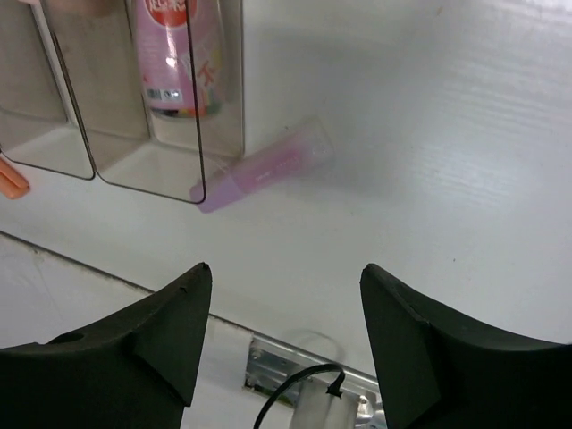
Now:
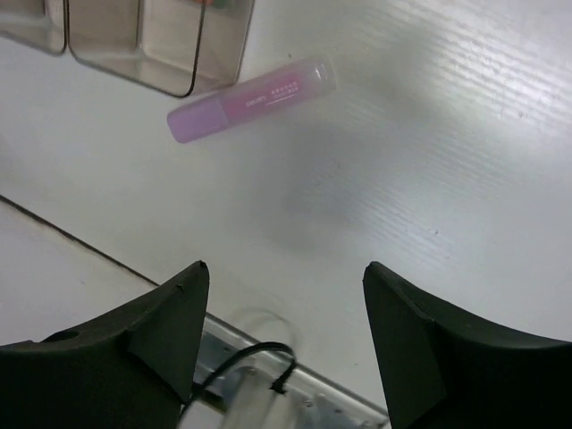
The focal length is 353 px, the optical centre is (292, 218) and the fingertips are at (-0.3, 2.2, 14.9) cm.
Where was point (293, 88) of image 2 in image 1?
[295, 162]
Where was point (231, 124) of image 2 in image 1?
[246, 194]
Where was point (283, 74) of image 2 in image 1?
[283, 150]
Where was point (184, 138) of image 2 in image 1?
[209, 210]
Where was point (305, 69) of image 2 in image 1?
[302, 145]
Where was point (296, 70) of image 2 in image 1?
[294, 146]
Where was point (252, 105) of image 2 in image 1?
[261, 178]
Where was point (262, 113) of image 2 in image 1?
[272, 180]
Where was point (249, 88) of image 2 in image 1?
[256, 163]
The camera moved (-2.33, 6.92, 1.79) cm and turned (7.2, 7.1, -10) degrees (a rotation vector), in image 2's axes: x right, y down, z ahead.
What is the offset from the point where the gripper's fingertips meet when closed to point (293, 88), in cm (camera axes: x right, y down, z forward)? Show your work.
In image 1: (295, 162)
Lens distortion: small
Corrected for the turn = (295, 162) rotated by (-7.2, -7.1, 10) degrees = (257, 204)
Shift in y = 204 − 88 = 116 px
Pixels from centre = 204 − 218 = -14 px
Depth = (focal length × move down − pixels from centre × move ahead) ÷ shift = (353 × 6.92 − (-14) × 1.79) ÷ 116 = (2442.76 − (-25.06)) ÷ 116 = 2467.82 ÷ 116 = 21.3 cm
Right of the camera = (x − centre x) × depth ÷ focal length = (293 − 292) × 21.3 ÷ 353 = 0.1 cm
Down from the camera = (y − centre y) × depth ÷ focal length = (88 − 218) × 21.3 ÷ 353 = -7.8 cm
From the fingertips = (right, down, depth) − fingertips = (0.1, -7.8, 21.3) − (-0.3, 2.2, 14.9) = (0.4, -10.0, 6.4) cm
If I closed now, would that point be between the fingertips? no
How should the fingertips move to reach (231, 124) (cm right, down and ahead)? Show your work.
In image 1: (246, 194)
Lens distortion: small
Corrected for the turn = (246, 194) rotated by (-7.2, -7.1, 10) degrees = (202, 227)
Shift in y = 227 − 124 = 103 px
Pixels from centre = 227 − 218 = 9 px
Depth = (focal length × move down − pixels from centre × move ahead) ÷ shift = (353 × 6.92 − 9 × 1.79) ÷ 103 = (2442.76 − 16.11) ÷ 103 = 2426.65 ÷ 103 = 23.6 cm
Right of the camera = (x − centre x) × depth ÷ focal length = (231 − 292) × 23.6 ÷ 353 = -4.1 cm
Down from the camera = (y − centre y) × depth ÷ focal length = (124 − 218) × 23.6 ÷ 353 = -6.3 cm
From the fingertips = (right, down, depth) − fingertips = (-4.1, -6.3, 23.6) − (-0.3, 2.2, 14.9) = (-3.8, -8.5, 8.7) cm
If I closed now, would that point be between the fingertips? no
